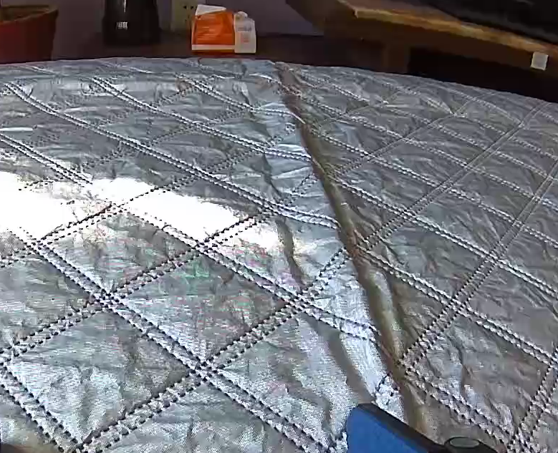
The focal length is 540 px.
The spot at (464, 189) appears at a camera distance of 31.5 centimetres.
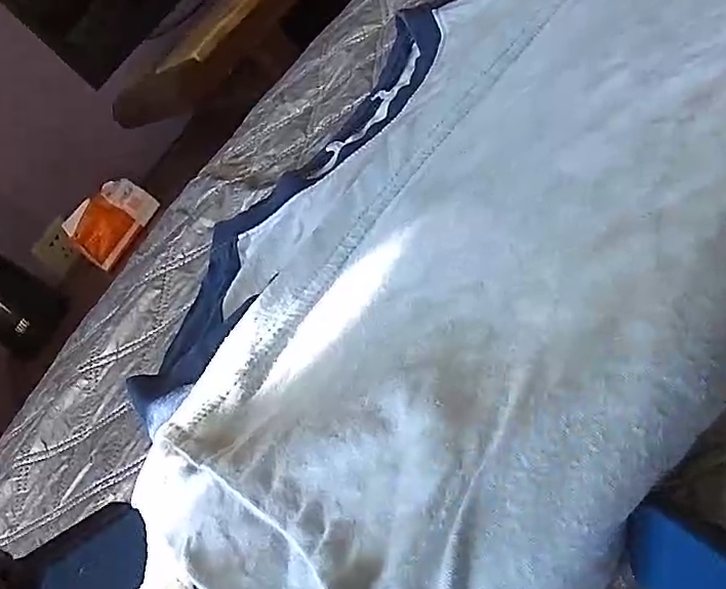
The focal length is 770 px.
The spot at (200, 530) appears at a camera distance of 21.3 centimetres.
